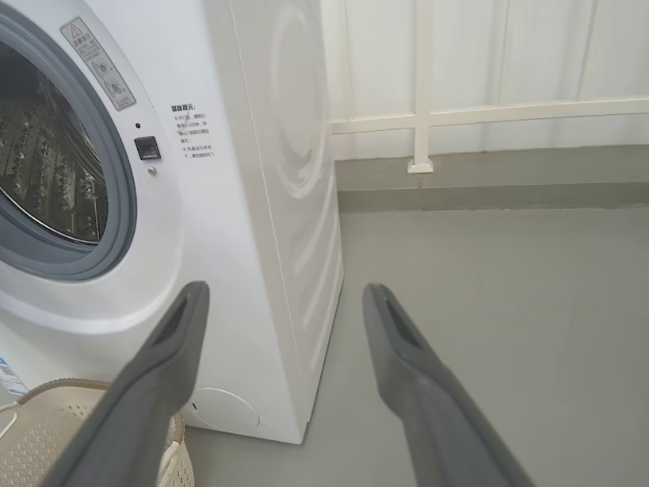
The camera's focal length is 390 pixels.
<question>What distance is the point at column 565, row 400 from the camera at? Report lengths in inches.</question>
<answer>23.4 inches</answer>
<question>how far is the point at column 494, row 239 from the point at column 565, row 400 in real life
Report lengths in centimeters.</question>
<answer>42.5 centimeters</answer>
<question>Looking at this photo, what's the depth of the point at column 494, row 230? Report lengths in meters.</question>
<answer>0.975 meters</answer>
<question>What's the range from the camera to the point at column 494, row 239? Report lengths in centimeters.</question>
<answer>94.6 centimeters</answer>
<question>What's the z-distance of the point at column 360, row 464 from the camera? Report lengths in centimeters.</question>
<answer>53.7 centimeters</answer>
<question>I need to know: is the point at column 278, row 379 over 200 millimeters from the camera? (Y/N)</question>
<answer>Y</answer>
